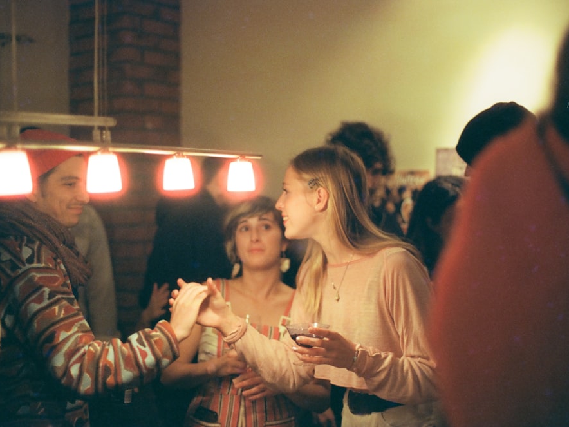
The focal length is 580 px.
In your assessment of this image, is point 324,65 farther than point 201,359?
Yes

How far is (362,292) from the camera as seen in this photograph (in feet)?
6.09

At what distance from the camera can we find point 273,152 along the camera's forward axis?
3.84 meters

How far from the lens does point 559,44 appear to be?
0.71m

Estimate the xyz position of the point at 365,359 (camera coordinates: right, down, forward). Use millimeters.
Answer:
(229, 410, 1644)

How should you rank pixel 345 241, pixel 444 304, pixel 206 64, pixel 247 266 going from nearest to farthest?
pixel 444 304, pixel 345 241, pixel 247 266, pixel 206 64

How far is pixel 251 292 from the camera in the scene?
93.2 inches

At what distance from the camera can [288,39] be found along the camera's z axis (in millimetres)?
3719

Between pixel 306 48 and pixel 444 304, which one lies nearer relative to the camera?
pixel 444 304

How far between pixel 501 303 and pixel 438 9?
9.05ft

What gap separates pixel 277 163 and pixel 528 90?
159 centimetres

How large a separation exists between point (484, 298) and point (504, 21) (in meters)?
2.58

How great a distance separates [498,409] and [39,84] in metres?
3.76

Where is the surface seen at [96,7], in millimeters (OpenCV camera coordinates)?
(-774, -849, 2377)

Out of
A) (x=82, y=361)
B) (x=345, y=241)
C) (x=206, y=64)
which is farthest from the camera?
(x=206, y=64)

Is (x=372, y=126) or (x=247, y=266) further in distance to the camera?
(x=372, y=126)

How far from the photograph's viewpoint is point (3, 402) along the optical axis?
5.51 ft

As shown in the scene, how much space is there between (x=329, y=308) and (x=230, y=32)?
2582 millimetres

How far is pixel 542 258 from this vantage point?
27.6 inches

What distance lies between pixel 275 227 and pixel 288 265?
1.89ft

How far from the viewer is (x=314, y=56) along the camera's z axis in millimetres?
3625

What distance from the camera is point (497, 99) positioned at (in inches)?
117

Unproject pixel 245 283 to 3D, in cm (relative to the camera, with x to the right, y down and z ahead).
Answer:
(-16, 29, 240)
